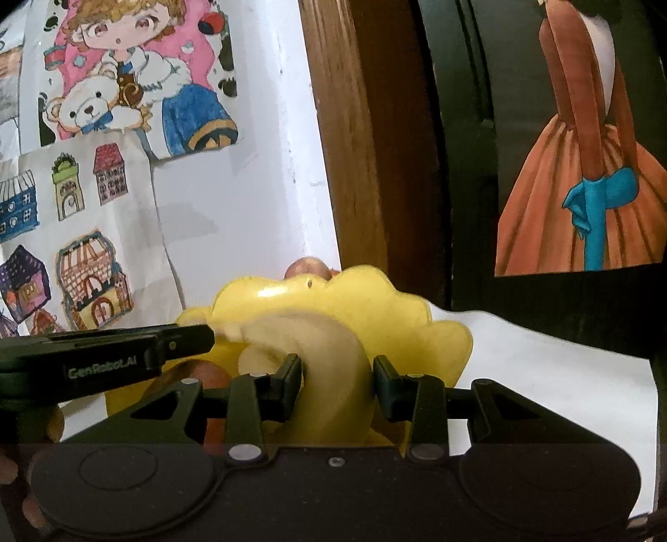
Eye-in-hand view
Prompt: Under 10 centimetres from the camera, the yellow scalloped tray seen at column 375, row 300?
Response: no

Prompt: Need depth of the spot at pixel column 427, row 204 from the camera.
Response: 50.5 centimetres

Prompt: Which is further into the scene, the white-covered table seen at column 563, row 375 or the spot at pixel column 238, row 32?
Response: the spot at pixel column 238, row 32

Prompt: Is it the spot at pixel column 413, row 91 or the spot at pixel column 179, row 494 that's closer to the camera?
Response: the spot at pixel column 179, row 494

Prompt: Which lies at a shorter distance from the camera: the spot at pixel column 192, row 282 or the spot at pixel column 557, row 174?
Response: the spot at pixel column 192, row 282

